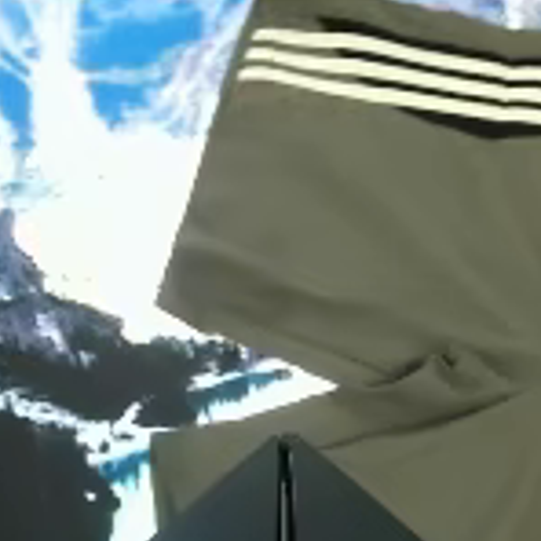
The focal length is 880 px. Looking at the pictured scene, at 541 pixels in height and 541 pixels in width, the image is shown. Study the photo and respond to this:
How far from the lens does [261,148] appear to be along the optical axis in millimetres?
596

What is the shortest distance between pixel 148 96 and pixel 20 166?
0.354 ft

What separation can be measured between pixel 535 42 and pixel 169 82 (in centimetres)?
25.6

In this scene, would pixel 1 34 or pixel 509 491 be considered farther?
pixel 1 34

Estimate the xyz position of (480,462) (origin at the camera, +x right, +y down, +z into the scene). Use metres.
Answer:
(0.119, 0.108, 0.495)

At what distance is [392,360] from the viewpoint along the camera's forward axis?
0.53m

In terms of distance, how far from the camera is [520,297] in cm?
52.6

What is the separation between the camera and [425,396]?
0.51 meters

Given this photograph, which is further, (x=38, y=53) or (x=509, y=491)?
(x=38, y=53)

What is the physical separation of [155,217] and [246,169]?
7.7 cm

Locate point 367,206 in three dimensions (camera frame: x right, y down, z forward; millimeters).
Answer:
(61, -40, 557)

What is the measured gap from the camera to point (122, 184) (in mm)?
633

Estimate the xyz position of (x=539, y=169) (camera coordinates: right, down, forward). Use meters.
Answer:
(0.168, -0.063, 0.558)

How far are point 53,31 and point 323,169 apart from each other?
10.11 inches

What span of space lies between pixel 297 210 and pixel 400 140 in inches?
3.19

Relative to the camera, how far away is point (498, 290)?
52.8cm

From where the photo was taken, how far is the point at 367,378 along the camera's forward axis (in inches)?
21.07

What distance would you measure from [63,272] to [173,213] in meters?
0.09

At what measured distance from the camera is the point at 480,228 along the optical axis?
547 mm

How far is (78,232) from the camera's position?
630 millimetres
